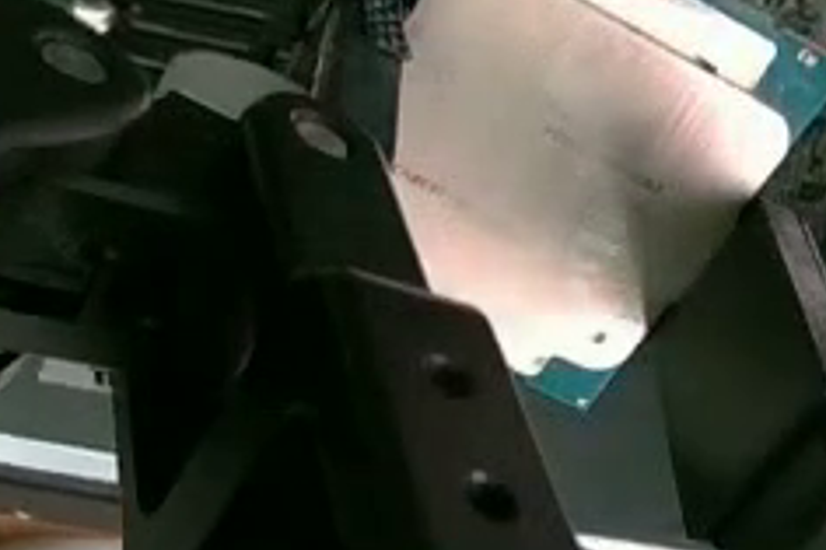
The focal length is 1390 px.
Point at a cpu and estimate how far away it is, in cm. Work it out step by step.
Position in the image: (600, 103)
Edges: (408, 48), (719, 243)
Apparent span = sqrt((719 - 408)**2 + (243 - 48)**2) = 367 px
Actual span ~ 4.2 cm
Distance from the camera = focal length * actual span / apparent span = 1390 * 4.2 / 367 = 15.9 cm
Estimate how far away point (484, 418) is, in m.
0.088
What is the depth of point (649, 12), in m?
0.145
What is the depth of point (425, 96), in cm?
14.9
